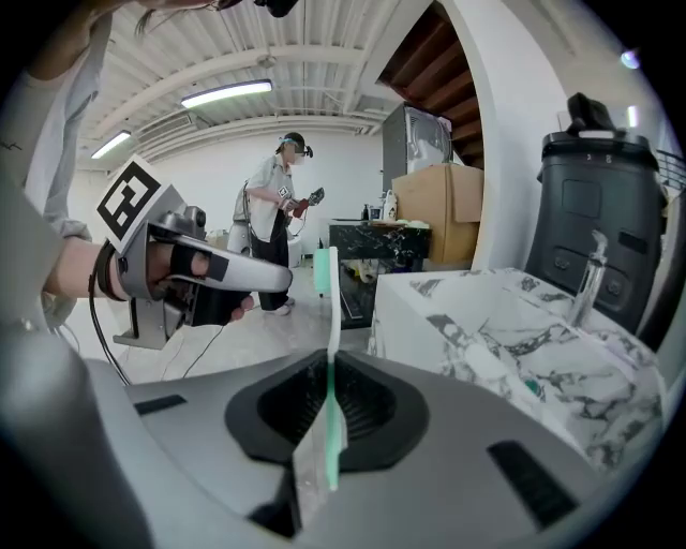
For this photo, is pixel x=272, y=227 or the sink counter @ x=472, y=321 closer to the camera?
sink counter @ x=472, y=321
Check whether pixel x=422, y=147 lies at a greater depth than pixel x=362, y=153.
no
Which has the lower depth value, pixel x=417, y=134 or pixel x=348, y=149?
pixel x=417, y=134
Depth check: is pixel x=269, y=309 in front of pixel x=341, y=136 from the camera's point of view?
yes
